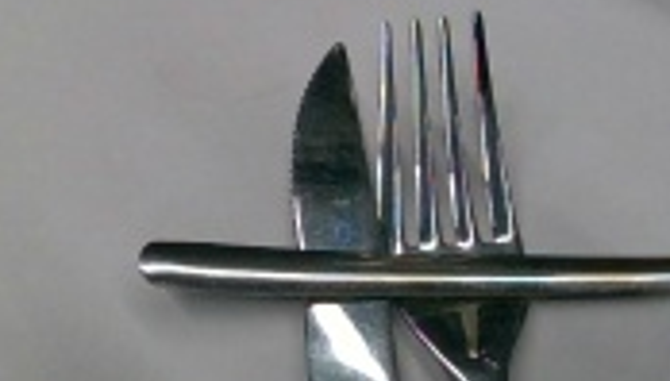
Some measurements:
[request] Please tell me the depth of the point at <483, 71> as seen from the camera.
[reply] 6.7 in
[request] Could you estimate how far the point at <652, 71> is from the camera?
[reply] 7.1 in
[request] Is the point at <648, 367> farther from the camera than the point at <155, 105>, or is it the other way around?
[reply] the point at <155, 105>
